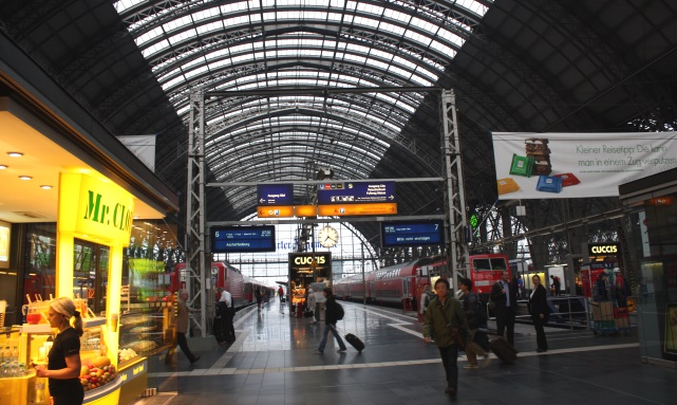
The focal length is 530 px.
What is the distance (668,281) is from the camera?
8852 millimetres

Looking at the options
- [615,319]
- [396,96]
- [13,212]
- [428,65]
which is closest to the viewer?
[13,212]

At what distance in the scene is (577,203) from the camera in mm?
30031

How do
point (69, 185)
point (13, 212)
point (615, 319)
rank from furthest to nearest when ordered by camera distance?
1. point (615, 319)
2. point (13, 212)
3. point (69, 185)

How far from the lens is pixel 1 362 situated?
221 inches

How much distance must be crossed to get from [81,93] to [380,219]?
1885 centimetres

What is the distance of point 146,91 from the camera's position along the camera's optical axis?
30703 mm

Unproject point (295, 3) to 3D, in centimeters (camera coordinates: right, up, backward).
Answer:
(-232, 1062, -2839)

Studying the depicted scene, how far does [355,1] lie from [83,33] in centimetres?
1332

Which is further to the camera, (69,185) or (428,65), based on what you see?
(428,65)

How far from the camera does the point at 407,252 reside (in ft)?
223

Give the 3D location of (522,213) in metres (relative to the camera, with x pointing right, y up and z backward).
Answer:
(9.89, -0.57, -28.58)

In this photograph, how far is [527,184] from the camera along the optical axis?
46.8 feet

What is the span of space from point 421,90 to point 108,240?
36.1ft

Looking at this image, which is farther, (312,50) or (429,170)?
(429,170)

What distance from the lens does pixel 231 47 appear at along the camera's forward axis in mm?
31141

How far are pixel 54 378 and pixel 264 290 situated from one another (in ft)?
220

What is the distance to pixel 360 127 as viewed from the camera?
143 feet

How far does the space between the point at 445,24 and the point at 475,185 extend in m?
18.1

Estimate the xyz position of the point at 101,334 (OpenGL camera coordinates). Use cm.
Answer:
(-312, -174, -701)

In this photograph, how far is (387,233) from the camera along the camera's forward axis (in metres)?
17.8

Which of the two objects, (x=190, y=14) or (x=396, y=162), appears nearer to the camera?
(x=190, y=14)

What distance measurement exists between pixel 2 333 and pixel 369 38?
89.0 feet
